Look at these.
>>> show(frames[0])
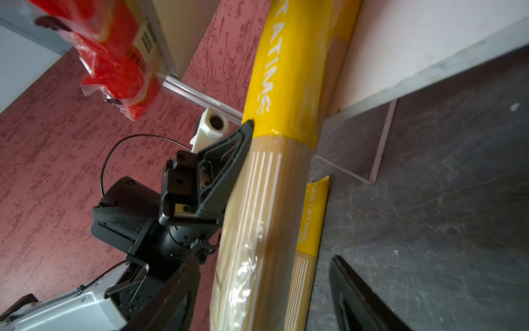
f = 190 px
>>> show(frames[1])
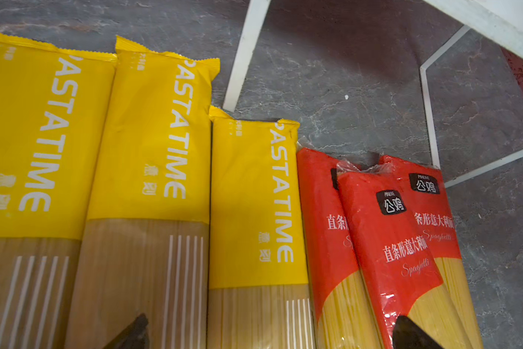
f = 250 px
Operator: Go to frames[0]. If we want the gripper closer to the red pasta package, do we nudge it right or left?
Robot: Left.
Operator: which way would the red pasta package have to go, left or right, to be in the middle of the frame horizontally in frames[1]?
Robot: Left.
